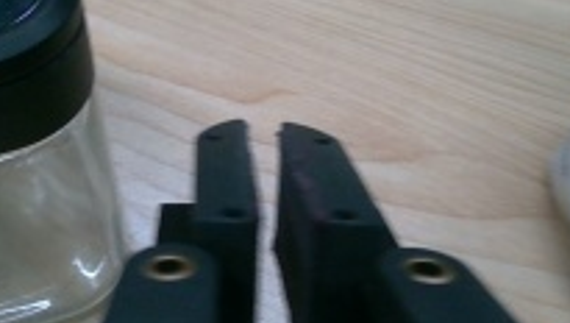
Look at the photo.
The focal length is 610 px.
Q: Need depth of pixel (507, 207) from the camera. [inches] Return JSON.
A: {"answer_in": 7.2}
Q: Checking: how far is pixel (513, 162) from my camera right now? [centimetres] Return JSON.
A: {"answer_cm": 19.3}
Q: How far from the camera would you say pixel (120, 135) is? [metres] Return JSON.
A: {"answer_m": 0.189}
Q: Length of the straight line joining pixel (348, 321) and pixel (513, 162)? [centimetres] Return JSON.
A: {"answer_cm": 13.2}
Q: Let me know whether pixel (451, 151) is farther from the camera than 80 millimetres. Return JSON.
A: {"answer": true}
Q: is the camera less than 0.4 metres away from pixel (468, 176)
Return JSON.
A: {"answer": true}
